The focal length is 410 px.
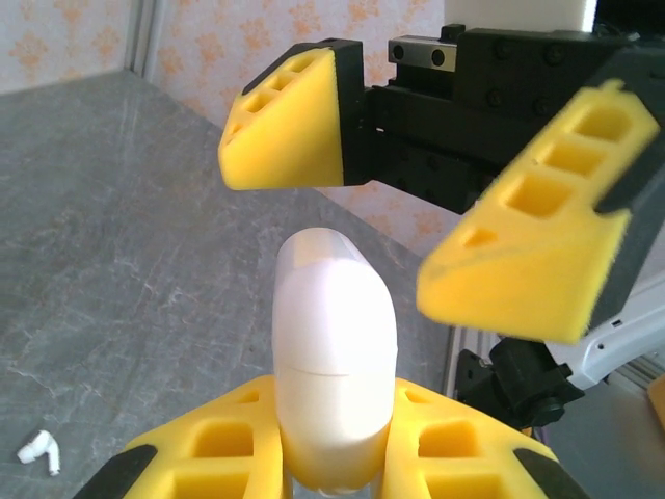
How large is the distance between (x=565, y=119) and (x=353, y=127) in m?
0.099

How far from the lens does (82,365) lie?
35.7 centimetres

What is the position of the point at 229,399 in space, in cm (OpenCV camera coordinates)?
(-1.8, 2.8, 7.5)

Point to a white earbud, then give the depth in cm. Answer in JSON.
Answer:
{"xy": [40, 449], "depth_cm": 29.6}

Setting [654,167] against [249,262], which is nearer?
[654,167]

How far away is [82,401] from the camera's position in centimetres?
33.8

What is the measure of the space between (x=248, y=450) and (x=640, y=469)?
0.761 m

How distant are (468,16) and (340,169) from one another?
0.249 feet

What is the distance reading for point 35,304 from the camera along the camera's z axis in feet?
1.233

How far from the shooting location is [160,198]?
544 millimetres

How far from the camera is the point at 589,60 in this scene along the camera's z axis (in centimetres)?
11.1

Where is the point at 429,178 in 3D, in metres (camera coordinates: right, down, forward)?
(0.043, -0.031, 0.173)

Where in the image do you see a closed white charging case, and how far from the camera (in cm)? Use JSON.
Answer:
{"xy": [333, 343], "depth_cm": 6.0}

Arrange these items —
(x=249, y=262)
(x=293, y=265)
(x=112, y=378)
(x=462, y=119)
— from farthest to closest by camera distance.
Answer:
1. (x=249, y=262)
2. (x=112, y=378)
3. (x=462, y=119)
4. (x=293, y=265)

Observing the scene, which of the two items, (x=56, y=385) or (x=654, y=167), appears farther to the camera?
(x=56, y=385)

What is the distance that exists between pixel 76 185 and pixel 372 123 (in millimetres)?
450

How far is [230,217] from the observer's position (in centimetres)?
57.6

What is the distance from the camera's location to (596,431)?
0.608m

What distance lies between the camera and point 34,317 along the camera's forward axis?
367mm
